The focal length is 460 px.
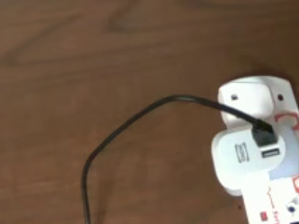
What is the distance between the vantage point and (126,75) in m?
0.49

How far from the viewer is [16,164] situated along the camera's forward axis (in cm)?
48.8

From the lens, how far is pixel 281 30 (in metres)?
0.46

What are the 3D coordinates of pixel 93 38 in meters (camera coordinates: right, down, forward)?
(-0.064, -0.085, 0.525)

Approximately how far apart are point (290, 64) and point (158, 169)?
0.16 metres

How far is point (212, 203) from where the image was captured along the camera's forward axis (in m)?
0.42

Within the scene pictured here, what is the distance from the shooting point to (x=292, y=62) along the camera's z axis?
0.45 m

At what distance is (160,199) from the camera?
432mm

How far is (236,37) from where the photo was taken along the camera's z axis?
18.74 inches

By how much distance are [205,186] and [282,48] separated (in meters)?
0.16

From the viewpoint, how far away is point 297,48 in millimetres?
452

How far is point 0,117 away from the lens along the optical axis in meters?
0.52

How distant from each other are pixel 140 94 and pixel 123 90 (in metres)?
0.02

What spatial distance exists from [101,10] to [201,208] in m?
0.26

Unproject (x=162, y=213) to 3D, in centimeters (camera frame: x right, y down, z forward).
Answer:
(1.2, 9.1, 42.6)

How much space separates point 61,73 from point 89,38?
5.2cm

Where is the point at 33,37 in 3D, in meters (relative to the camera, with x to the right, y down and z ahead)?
(-0.141, -0.091, 0.551)
